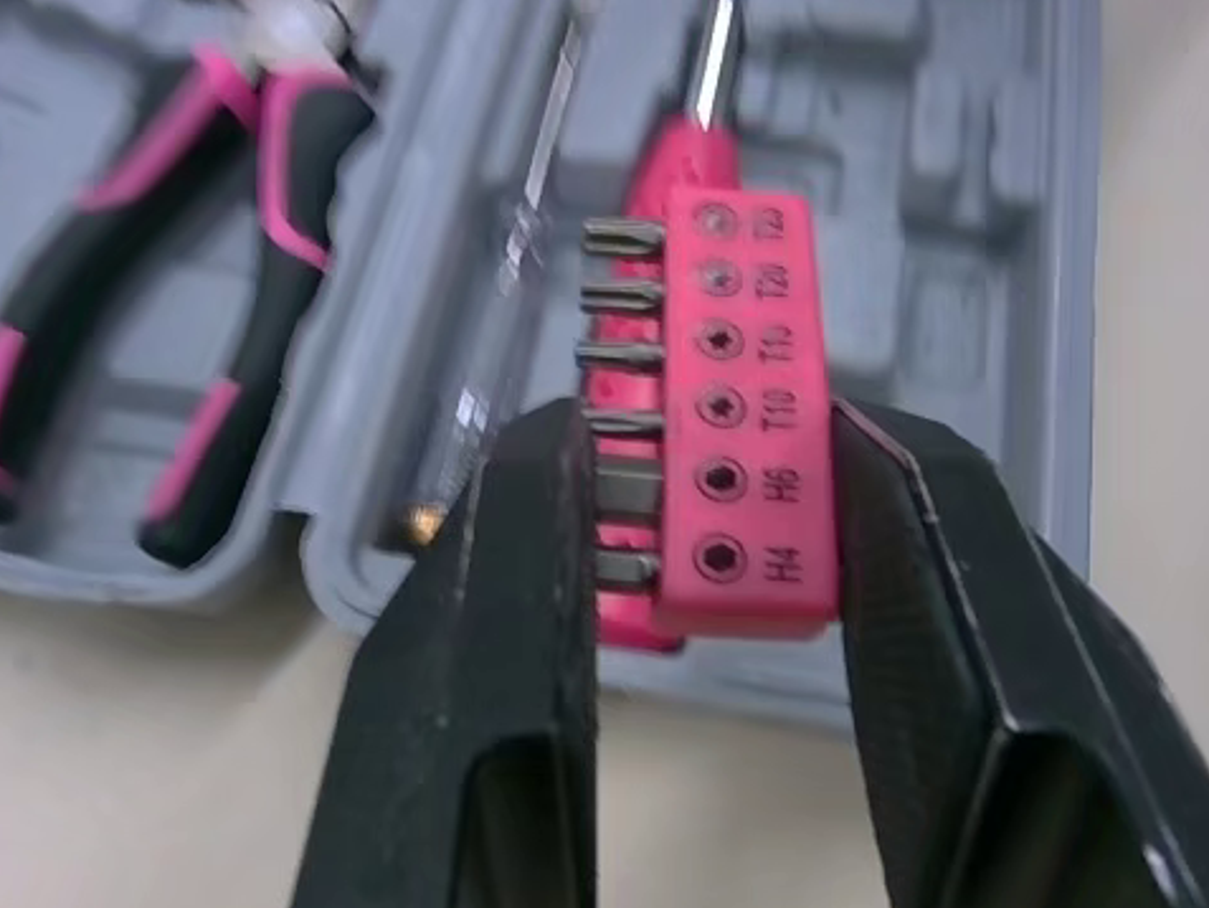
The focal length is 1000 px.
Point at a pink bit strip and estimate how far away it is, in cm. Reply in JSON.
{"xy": [168, 493], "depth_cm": 16.1}
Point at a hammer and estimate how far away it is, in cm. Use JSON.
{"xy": [693, 150], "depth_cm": 18.2}
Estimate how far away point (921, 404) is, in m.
0.174
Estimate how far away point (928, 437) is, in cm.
8.2
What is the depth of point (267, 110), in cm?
18.7
